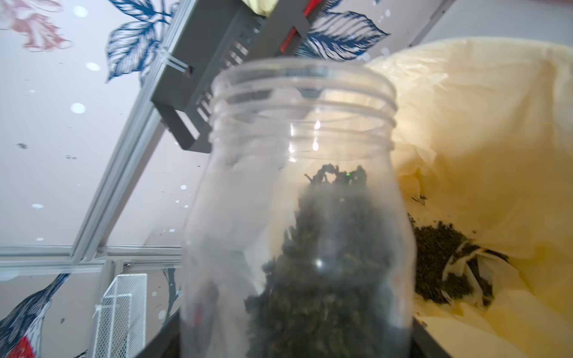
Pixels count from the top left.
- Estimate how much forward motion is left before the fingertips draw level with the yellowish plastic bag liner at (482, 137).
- 138 mm
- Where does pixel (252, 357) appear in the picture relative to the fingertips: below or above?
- below
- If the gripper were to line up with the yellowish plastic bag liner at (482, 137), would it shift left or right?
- right
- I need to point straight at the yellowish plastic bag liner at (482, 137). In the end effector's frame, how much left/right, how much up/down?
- 202 mm right, 27 mm up
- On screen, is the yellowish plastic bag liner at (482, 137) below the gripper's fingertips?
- no
